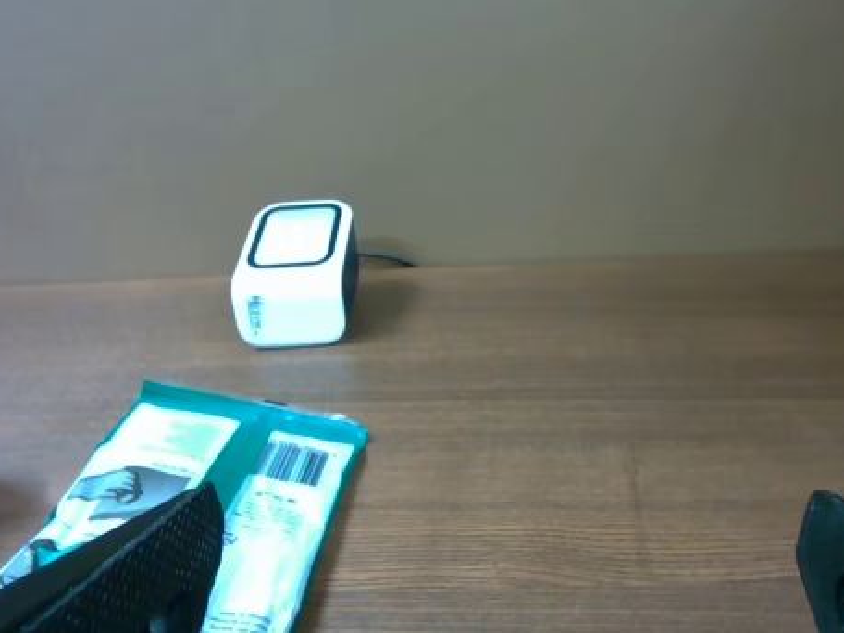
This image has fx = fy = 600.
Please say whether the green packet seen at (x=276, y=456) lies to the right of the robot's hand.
No.
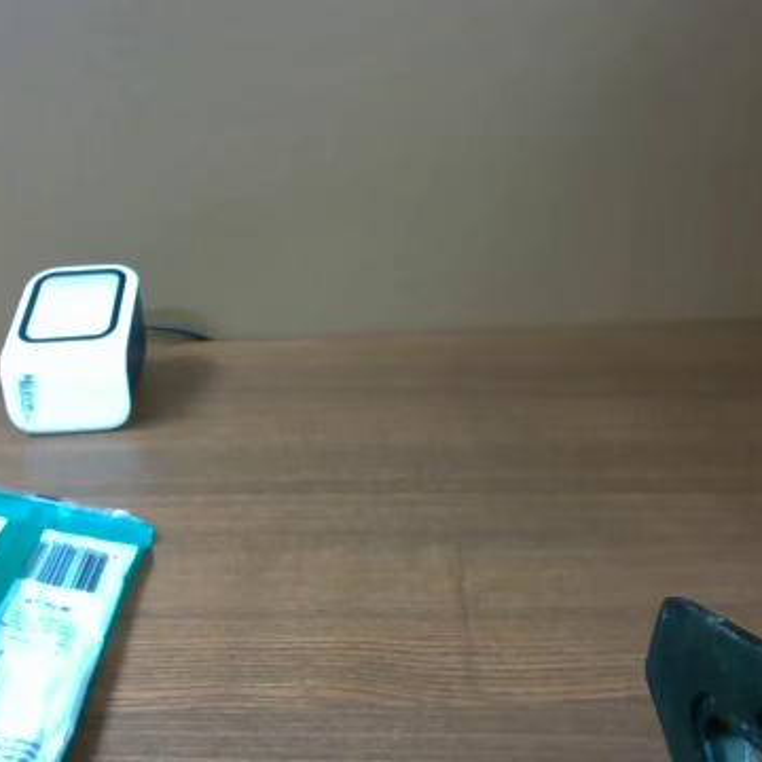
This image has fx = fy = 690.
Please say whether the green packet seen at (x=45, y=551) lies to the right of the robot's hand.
No.
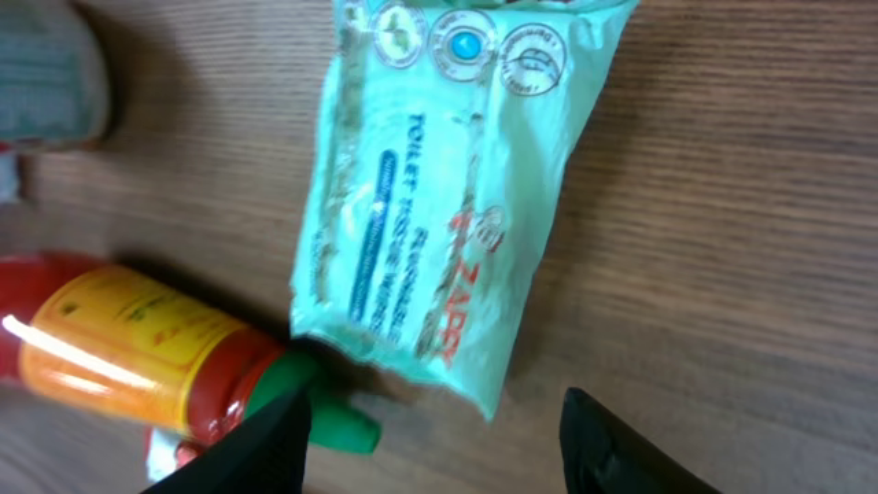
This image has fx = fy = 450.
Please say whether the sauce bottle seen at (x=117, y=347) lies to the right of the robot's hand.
No.
